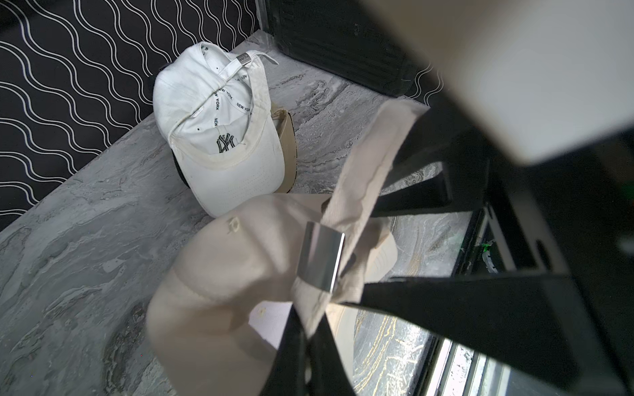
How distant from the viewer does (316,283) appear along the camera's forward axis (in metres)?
0.082

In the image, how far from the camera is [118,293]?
36.1cm

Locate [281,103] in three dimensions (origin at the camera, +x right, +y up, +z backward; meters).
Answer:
(-0.087, 0.215, -0.531)

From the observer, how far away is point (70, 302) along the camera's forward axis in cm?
35.4

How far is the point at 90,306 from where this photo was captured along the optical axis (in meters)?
0.353

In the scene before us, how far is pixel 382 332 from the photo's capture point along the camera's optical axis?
1.163ft

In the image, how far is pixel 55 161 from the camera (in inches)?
16.78

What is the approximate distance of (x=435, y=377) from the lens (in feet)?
1.102

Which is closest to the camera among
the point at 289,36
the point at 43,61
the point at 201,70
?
the point at 201,70

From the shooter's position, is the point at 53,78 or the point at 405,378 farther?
the point at 53,78

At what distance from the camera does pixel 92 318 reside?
34.7 centimetres

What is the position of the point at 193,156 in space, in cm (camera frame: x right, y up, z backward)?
(-17.8, 5.7, -31.5)

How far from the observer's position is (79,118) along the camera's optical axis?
426 mm

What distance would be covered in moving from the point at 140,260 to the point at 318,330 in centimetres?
43.4

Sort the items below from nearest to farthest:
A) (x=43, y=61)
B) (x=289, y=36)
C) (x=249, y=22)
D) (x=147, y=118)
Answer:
(x=43, y=61) < (x=147, y=118) < (x=289, y=36) < (x=249, y=22)

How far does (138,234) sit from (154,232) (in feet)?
0.094

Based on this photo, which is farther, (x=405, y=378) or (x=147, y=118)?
(x=147, y=118)

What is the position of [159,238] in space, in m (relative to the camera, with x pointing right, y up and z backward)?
(-0.283, -0.068, -0.397)

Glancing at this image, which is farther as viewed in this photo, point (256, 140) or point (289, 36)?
point (289, 36)

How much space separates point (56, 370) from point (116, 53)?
0.512 m

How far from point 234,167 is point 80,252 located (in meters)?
0.314

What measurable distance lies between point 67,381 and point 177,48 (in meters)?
0.613

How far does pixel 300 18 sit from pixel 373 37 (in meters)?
0.176
